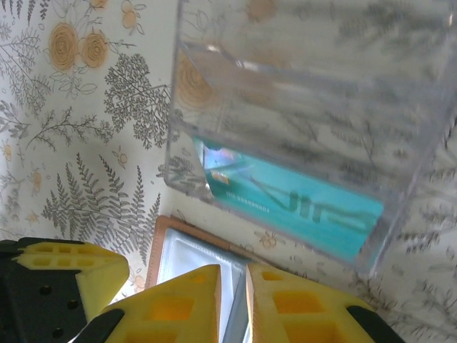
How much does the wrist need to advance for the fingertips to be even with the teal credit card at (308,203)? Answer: 3.5 cm.
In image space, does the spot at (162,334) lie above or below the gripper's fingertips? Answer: Below.
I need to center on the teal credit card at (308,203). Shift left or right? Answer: Right.
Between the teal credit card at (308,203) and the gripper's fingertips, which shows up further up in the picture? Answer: The teal credit card at (308,203).
